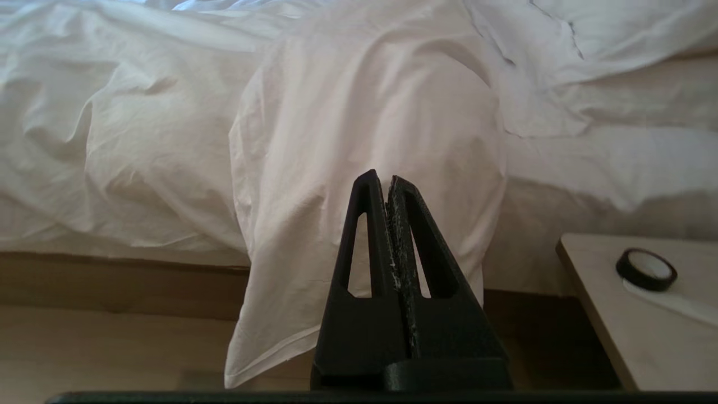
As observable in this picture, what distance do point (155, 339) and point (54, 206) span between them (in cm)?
48.5

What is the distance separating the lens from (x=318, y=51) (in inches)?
17.55

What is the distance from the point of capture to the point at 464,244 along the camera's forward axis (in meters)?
0.419

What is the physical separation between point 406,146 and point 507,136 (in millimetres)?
251

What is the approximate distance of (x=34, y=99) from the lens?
49.2 centimetres

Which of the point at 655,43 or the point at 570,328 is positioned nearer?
the point at 655,43

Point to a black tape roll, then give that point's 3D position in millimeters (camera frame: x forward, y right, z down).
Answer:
(645,269), at (438, 344, 79)

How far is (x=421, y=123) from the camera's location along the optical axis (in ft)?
1.249

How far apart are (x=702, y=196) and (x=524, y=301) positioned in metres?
0.353

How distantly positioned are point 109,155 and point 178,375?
563 mm

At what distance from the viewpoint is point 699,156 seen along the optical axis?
1.789 ft

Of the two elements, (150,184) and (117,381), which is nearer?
(150,184)

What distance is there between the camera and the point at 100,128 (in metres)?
0.478

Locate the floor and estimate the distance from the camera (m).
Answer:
(101, 347), 0.848 m

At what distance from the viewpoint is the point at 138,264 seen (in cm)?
75.6

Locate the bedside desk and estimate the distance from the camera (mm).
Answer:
[606, 315], 411 mm

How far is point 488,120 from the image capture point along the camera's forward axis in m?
0.421

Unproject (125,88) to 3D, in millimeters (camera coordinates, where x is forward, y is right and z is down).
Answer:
(496, -319, -158)

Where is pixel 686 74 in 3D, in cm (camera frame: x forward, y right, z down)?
(55.3, 49.6, -19.7)

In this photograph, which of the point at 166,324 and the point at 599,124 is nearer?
the point at 599,124
